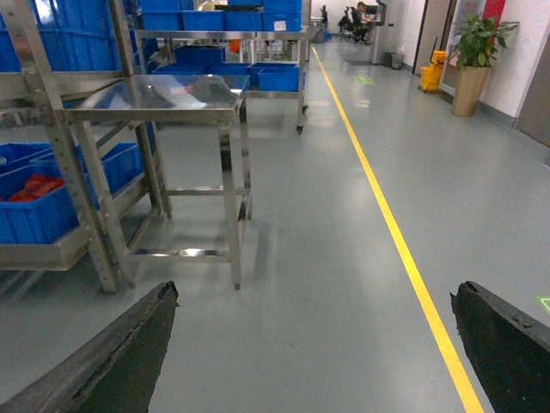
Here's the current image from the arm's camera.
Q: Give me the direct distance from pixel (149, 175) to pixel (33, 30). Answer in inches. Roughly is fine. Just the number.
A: 37
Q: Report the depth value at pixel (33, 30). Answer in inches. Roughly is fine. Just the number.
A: 38
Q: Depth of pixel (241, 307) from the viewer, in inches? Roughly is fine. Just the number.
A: 55
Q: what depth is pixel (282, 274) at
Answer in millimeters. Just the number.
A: 1583
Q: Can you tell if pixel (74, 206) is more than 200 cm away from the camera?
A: no
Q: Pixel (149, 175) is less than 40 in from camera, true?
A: no
